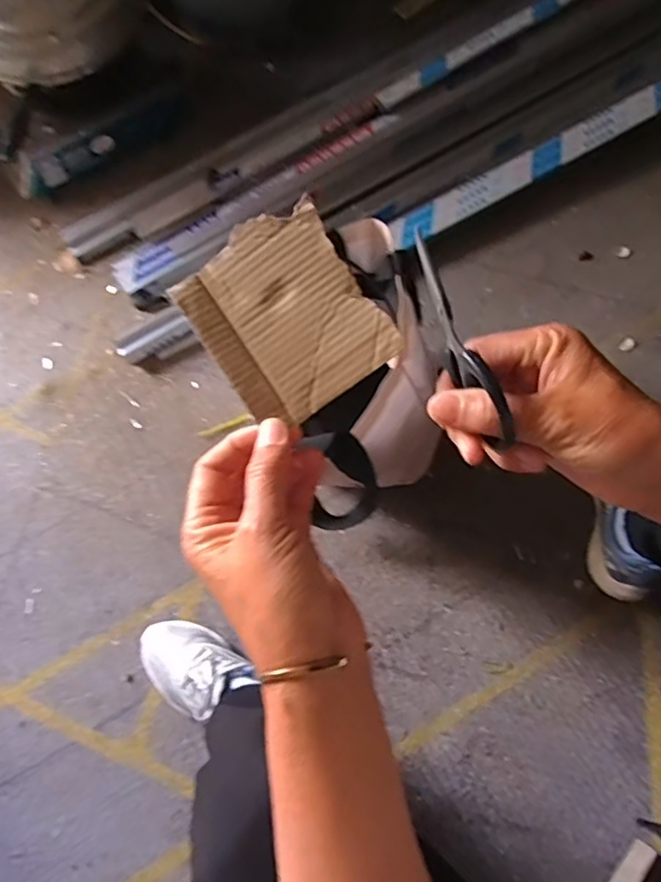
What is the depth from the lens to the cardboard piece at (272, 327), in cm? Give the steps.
Edge pixels: (234, 228), (346, 392)
Physical size across the line of sight ≈ 10.5 cm
Size in the image = √((346 - 234)² + (392 - 228)²) = 199 px
Focal length ≈ 590 px
Distance = focal length × physical size / size in the image = 590 × 10.5 / 199 = 31.1 cm
